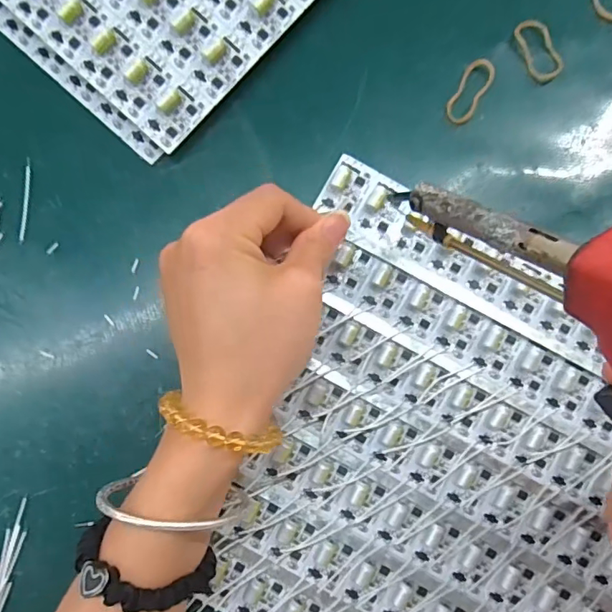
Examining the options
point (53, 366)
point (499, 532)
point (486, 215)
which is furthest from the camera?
point (53, 366)

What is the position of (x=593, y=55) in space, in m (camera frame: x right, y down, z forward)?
(0.162, -0.138, 0.293)

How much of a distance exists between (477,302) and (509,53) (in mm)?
142

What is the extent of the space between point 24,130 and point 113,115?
4.9cm

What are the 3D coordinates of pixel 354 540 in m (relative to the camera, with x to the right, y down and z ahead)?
(0.026, 0.124, 0.249)

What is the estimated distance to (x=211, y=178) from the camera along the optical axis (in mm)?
291

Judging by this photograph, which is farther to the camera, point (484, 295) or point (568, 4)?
point (568, 4)

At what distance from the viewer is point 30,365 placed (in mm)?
275

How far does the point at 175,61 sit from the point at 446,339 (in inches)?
8.04

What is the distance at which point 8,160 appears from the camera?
11.59 inches

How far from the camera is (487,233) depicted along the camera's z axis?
0.200m

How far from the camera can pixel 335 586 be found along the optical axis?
0.246 metres

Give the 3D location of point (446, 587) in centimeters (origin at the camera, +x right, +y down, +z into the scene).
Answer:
(7.4, 14.8, 24.2)

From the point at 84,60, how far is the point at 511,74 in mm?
229

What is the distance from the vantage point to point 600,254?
0.157m

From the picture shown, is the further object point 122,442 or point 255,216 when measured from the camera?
point 122,442

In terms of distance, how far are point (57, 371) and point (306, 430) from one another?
0.445 feet

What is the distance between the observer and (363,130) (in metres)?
0.293

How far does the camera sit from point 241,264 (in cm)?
20.4

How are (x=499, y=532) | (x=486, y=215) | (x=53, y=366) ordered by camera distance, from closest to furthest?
(x=486, y=215) < (x=499, y=532) < (x=53, y=366)

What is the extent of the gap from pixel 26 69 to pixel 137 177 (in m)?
0.087

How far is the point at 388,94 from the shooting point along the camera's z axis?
297mm
